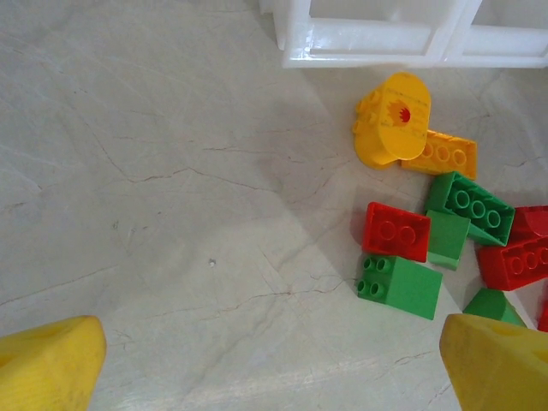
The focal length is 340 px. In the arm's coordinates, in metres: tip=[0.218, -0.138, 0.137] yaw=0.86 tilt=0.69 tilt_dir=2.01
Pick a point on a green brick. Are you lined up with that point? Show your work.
Green brick: at (401, 285)
Where the gripper would land, going straight down: (207, 295)
Error right in the image ≈ 0.115 m
Error up in the image ≈ 0.005 m
Image right, in the arm's axes = (cos(yaw), sin(yaw)) = (cos(0.86), sin(0.86)) = (0.652, 0.758)
Image up, in the arm's axes = (-sin(yaw), cos(yaw)) = (-0.758, 0.652)
Move = error right × image right + error up × image up = 0.115 × (0.652, 0.758) + 0.005 × (-0.758, 0.652) = (0.071, 0.090) m
Goal = tip + move = (0.218, -0.138) + (0.071, 0.090) = (0.289, -0.048) m
Distance to move = √(0.071² + 0.090²) = 0.115 m
Lined up (within 0.02 m)? 0.115 ≥ 0.02, so no
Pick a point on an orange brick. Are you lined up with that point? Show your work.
Orange brick: at (442, 154)
Where the gripper would land, going straight down: (207, 295)
Error right in the image ≈ 0.178 m
Error up in the image ≈ 0.102 m
Image right, in the arm's axes = (cos(yaw), sin(yaw)) = (cos(0.86), sin(0.86)) = (0.652, 0.758)
Image up, in the arm's axes = (-sin(yaw), cos(yaw)) = (-0.758, 0.652)
Move = error right × image right + error up × image up = 0.178 × (0.652, 0.758) + 0.102 × (-0.758, 0.652) = (0.039, 0.201) m
Goal = tip + move = (0.218, -0.138) + (0.039, 0.201) = (0.257, 0.063) m
Distance to move = √(0.039² + 0.201²) = 0.205 m
Lined up (within 0.02 m)? 0.205 ≥ 0.02, so no
